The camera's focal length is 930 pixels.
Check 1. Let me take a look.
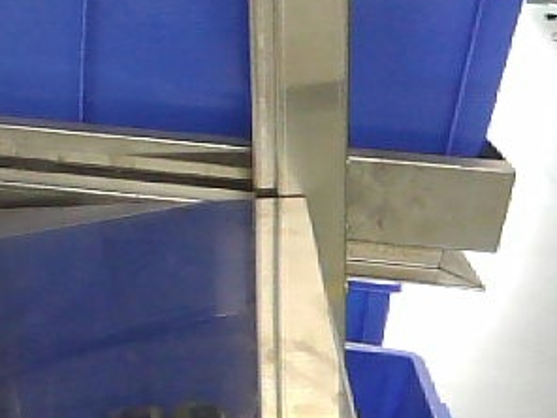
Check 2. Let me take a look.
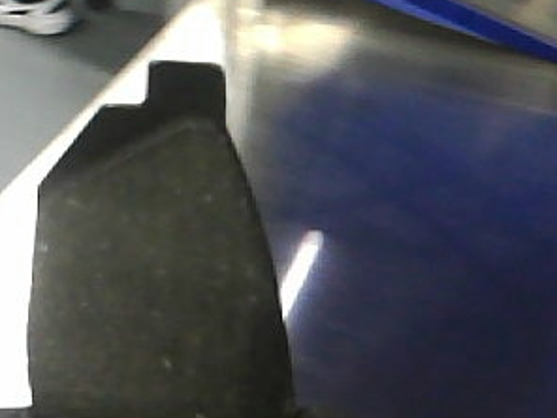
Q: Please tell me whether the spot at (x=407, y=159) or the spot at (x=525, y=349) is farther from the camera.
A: The spot at (x=407, y=159).
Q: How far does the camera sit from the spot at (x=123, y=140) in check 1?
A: 27.1 inches.
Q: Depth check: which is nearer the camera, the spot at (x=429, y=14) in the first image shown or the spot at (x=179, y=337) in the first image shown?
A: The spot at (x=179, y=337) in the first image shown.
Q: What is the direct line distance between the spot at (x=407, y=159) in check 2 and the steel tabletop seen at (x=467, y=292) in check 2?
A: 3.4 inches.
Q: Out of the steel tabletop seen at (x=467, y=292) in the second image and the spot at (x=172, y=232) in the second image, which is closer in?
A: The spot at (x=172, y=232) in the second image.
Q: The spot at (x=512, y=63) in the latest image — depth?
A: 21.2 inches.
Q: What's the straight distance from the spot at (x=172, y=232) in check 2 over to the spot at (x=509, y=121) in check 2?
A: 16.2 inches.
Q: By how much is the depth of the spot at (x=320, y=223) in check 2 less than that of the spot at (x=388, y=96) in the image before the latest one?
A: 11.6 inches.
